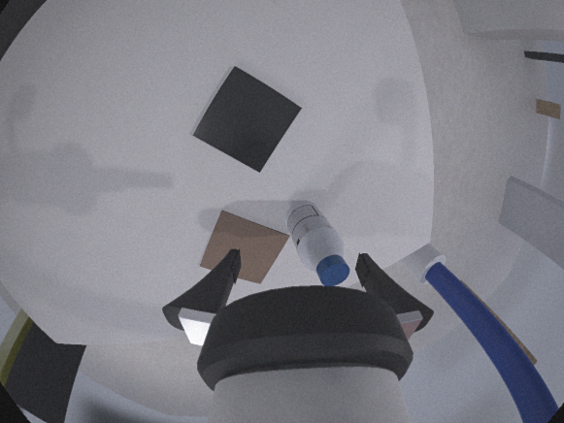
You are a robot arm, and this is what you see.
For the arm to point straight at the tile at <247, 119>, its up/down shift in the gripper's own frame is ninety-three millimetres up.
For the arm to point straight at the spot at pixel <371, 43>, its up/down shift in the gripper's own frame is two hundred seven millimetres up.
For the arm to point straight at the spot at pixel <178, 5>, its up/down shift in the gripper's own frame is two hundred forty-nine millimetres up.
